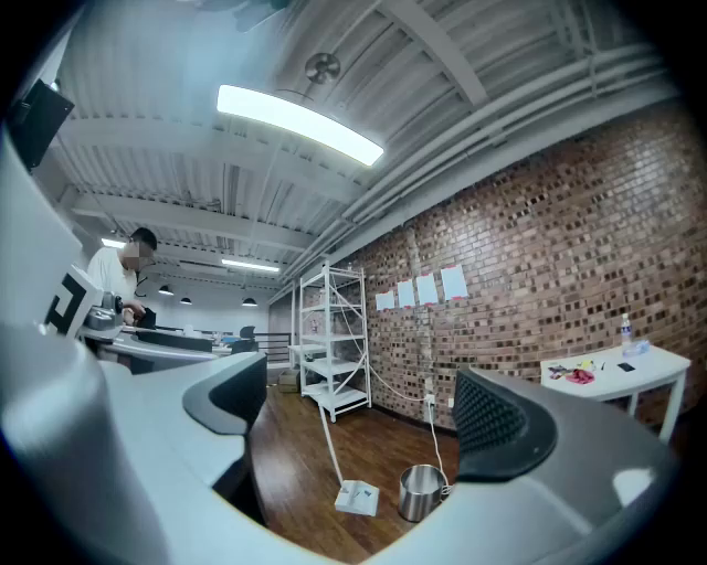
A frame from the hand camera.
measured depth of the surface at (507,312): 1.01 m
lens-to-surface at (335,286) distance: 2.97 m
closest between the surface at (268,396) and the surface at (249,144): the surface at (249,144)
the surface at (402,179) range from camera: 1.65 m
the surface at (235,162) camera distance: 1.27 m
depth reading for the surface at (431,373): 1.43 m
